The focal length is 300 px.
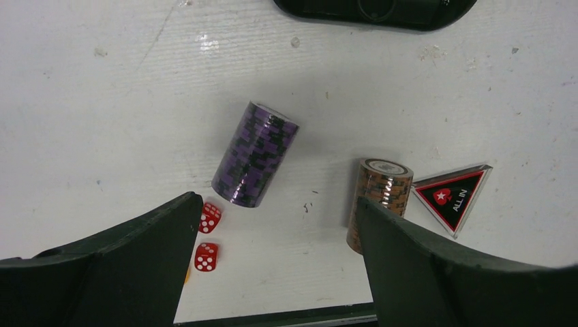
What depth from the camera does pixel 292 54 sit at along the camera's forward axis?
0.211 m

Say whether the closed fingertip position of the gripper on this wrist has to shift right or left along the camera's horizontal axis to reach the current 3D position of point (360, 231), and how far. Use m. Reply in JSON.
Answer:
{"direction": "right", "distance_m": 0.039}

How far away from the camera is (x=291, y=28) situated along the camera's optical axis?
8.11 inches

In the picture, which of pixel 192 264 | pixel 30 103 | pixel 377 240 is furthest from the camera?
pixel 192 264

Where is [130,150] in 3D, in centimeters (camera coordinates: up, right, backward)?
(1.3, -12.0, -22.5)

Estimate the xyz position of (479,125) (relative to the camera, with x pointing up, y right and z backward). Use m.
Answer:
(0.034, 0.155, -0.236)

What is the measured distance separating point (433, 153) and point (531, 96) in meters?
0.087

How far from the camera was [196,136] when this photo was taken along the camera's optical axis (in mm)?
225

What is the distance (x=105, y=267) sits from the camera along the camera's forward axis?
0.240 ft

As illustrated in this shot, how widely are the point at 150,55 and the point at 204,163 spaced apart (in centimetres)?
8.6

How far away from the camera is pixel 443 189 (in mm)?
244

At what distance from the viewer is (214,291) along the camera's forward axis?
27.0 centimetres

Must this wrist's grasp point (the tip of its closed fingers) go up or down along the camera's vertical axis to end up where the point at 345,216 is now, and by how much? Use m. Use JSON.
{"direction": "down", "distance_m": 0.026}

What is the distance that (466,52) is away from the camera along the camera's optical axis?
218 millimetres

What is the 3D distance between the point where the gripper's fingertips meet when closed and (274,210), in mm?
101

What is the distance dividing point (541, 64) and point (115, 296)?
0.998 ft

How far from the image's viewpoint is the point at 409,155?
241 millimetres

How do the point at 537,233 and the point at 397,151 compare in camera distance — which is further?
the point at 537,233

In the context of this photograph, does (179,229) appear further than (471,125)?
No

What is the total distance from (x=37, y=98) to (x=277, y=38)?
0.584ft

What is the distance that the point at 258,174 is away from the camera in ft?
0.650

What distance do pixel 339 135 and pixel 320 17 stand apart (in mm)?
85

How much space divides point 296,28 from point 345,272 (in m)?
0.211

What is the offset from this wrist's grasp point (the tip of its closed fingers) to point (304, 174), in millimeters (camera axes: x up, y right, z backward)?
(11, 19, -91)

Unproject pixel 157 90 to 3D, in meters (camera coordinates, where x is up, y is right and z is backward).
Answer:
(0.056, -0.095, -0.213)

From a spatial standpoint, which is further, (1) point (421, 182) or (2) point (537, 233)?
(2) point (537, 233)

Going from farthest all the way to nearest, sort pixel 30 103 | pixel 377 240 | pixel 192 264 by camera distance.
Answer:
pixel 192 264
pixel 30 103
pixel 377 240
